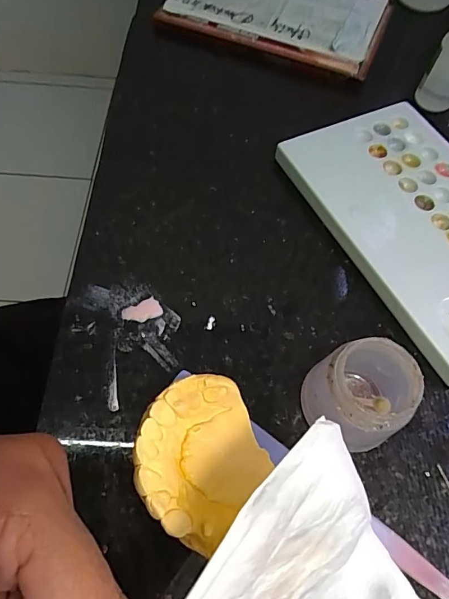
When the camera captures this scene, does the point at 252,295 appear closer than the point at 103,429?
No

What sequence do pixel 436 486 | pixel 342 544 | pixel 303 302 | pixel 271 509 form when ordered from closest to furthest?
pixel 271 509 → pixel 342 544 → pixel 436 486 → pixel 303 302

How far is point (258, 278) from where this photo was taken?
21.3cm

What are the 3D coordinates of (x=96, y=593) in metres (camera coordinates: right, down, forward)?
(-0.031, 0.070, 0.103)

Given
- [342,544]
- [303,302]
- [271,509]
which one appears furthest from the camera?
[303,302]

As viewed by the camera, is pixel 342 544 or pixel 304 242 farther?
pixel 304 242

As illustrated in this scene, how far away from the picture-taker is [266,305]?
0.207 m

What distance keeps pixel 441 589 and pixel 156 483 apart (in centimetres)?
11.1

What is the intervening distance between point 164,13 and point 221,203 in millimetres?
170

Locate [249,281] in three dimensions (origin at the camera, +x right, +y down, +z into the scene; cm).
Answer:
(1.2, -0.9, 21.2)

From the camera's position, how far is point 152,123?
252 millimetres

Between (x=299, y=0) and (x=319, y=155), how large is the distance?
5.87 inches

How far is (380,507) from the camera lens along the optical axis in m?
0.170

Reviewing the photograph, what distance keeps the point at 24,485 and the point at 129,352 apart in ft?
0.292

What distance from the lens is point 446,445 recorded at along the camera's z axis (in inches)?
7.20

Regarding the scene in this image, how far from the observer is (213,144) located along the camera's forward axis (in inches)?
9.80

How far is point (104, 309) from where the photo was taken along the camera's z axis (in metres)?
0.201

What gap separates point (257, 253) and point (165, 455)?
0.111 metres

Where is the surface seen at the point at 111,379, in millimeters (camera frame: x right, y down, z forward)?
(-49, 35, 186)

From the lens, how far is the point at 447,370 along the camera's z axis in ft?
0.628

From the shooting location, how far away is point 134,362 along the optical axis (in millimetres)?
191

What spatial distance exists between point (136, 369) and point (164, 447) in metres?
0.048

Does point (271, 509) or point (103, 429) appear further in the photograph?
point (103, 429)
